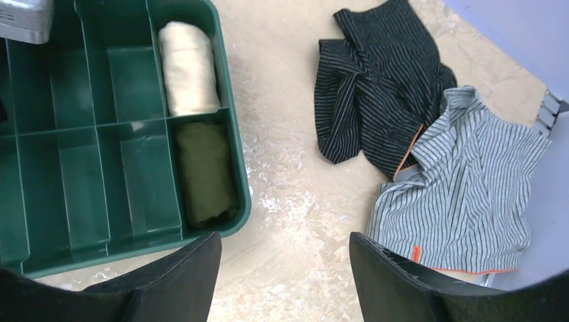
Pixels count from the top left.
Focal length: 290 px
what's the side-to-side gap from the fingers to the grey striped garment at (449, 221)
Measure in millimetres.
223 mm right
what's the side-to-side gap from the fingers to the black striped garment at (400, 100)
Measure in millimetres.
161 mm right
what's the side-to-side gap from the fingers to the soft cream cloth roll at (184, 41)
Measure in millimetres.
102 mm left
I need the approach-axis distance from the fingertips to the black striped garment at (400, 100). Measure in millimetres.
About 277 mm
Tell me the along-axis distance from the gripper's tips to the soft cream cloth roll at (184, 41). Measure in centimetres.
About 22.0 cm
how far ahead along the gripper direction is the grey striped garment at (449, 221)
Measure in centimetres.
About 15.4 cm
